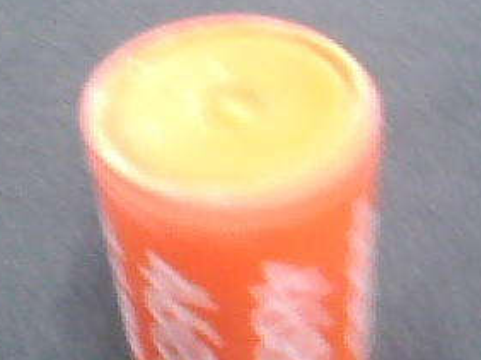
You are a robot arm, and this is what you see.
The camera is 6.2 inches above the tabletop.
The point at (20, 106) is 0.0 inches above the tabletop.
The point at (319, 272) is 2.4 inches above the tabletop.
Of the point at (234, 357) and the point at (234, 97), the point at (234, 97) is higher.
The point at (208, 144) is 3.1 inches above the tabletop.
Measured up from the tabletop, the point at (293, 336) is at 1.9 inches.
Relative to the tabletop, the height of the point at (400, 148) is 0.0 inches.
